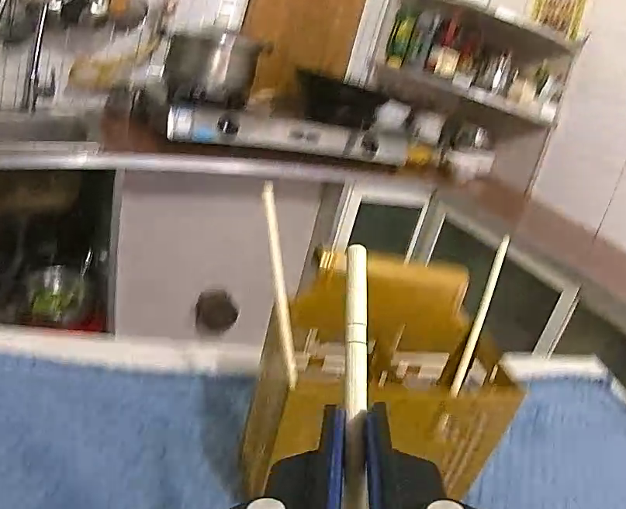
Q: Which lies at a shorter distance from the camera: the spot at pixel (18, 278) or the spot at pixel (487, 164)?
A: the spot at pixel (18, 278)
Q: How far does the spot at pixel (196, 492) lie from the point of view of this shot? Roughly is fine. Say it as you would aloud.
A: two hundred eighty-eight millimetres
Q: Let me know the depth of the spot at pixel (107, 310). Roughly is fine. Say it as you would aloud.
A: one thousand one hundred six millimetres
